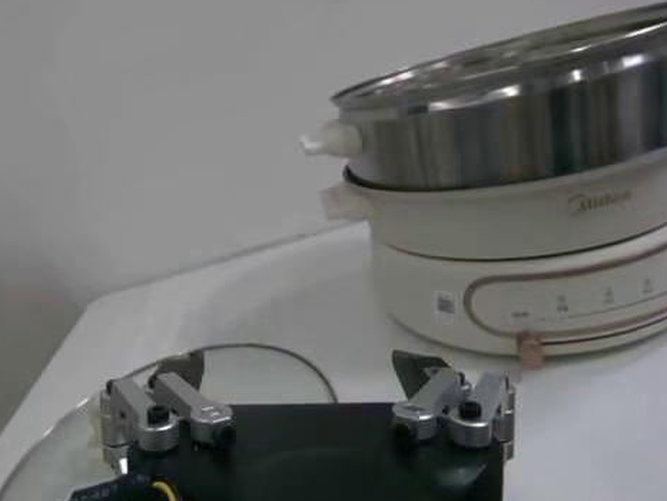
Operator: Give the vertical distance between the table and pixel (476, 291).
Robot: It's 0.067 meters up.
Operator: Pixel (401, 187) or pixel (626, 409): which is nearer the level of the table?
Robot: It's pixel (626, 409).
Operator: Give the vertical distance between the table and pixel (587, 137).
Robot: Its height is 0.169 meters.
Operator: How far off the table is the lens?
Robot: It's 0.253 meters up.
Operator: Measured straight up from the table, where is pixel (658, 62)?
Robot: It's 0.201 meters up.
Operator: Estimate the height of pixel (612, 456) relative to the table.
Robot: It's 0.000 meters up.
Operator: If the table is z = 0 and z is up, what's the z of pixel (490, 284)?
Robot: Its height is 0.073 meters.
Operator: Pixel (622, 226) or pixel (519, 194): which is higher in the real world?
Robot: Pixel (519, 194) is higher.
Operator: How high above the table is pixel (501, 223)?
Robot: It's 0.120 meters up.
